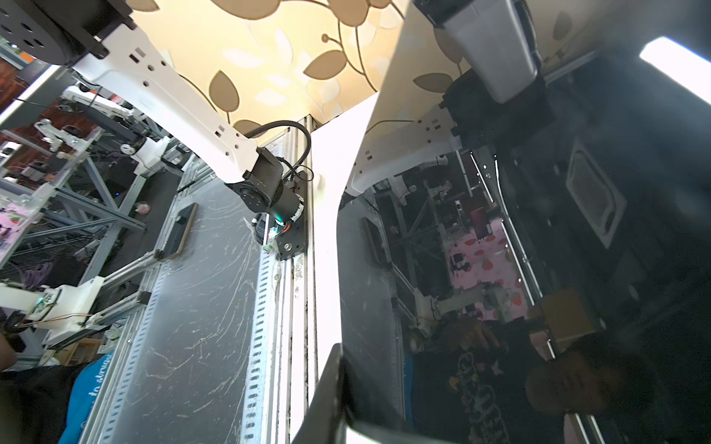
Could you work out the distance between the spot at pixel (317, 218) and the spot at pixel (200, 24), in cm? Number only.
46.1
Could you work out the distance between the spot at pixel (190, 164) and the spot at pixel (304, 177), in cm? Number only.
67.3
Could you work out the distance between the spot at pixel (272, 184) and the spot at pixel (282, 77), in cm? Number only.
34.0
Depth ordering question: the spot at pixel (304, 177) in front of the spot at pixel (190, 164) relative to the camera? (Y/N)
Y
is the spot at pixel (200, 24) closer than 110 cm to the camera
(Y/N)
Y
Farther one, the spot at pixel (309, 258) or the spot at pixel (282, 77)?
spot at pixel (282, 77)
The spot at pixel (272, 184): more than 100 cm from the lens or not? (Y/N)
N
What's the camera depth reading for the spot at pixel (317, 218), in cm? Number only.
49.3
